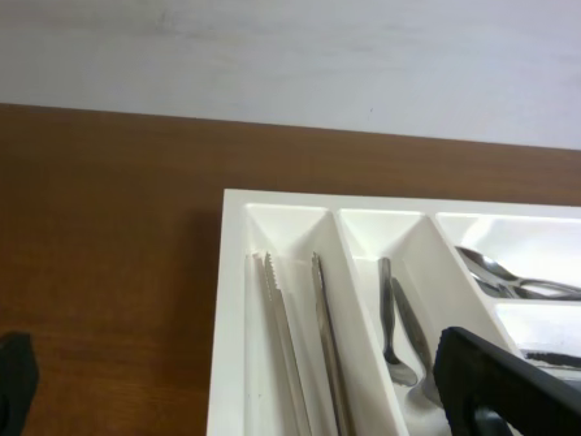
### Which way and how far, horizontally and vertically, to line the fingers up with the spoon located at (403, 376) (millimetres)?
right by 104; down by 142

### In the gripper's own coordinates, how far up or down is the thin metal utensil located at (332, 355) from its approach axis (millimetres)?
down by 145

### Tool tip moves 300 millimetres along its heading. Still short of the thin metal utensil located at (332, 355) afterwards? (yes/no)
no

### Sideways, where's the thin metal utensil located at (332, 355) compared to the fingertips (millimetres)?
right by 63

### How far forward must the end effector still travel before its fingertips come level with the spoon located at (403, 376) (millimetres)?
118

